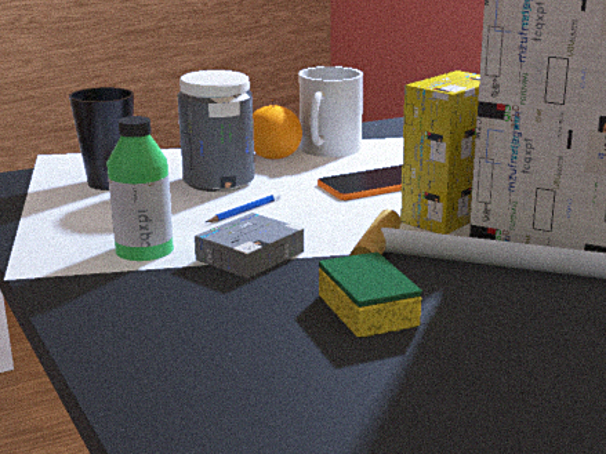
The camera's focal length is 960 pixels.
* **farther target (the box @ (439, 152), the phone @ (363, 182)):** the phone
* **farther target (point (191, 164), the sponge @ (369, 294)):** point (191, 164)
* **farther target (point (493, 235), point (380, 145)):** point (380, 145)
* **farther target (point (511, 104), point (231, 83)):** point (231, 83)
